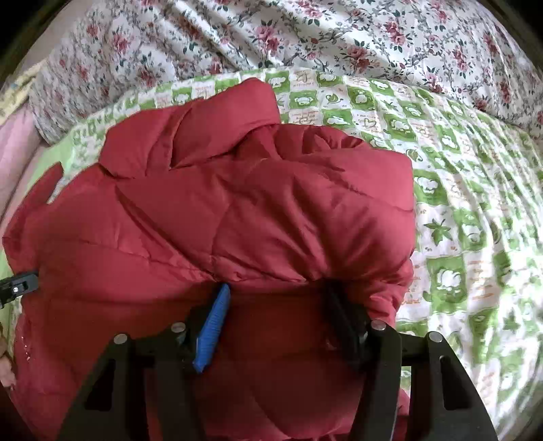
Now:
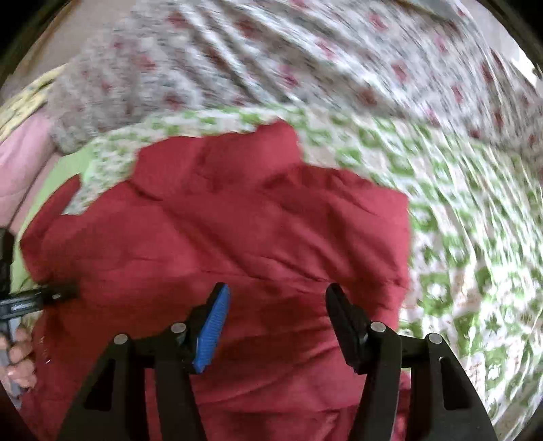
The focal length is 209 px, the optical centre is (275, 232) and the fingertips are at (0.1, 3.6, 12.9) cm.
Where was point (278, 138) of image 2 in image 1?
[249, 97]
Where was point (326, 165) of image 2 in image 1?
[307, 124]
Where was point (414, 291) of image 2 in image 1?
[420, 281]
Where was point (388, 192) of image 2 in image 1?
[385, 155]
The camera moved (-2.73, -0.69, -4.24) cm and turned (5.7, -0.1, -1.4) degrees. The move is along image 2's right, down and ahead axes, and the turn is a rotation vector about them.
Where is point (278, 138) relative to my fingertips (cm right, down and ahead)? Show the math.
Same point in image 1: (249, 97)
Lens distortion: too large to triangulate
Depth ≈ 24.4 cm
Right of the camera ≈ 0.4 cm
Down from the camera ≈ -11.8 cm
Offset = (right, down, depth) - fingertips = (0.4, -11.8, 24.4) - (0.1, 3.6, 12.9) = (0.3, -15.4, 11.5) cm
Between the fingers? no
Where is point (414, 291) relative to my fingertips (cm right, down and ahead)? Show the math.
Same point in image 1: (420, 281)
Lens distortion: too large to triangulate
Depth ≈ 15.9 cm
Right of the camera ≈ 13.1 cm
Down from the camera ≈ 5.6 cm
Offset = (right, down, depth) - fingertips = (13.1, 5.6, 15.9) - (0.1, 3.6, 12.9) = (13.0, 2.0, 3.0) cm
Between the fingers? no
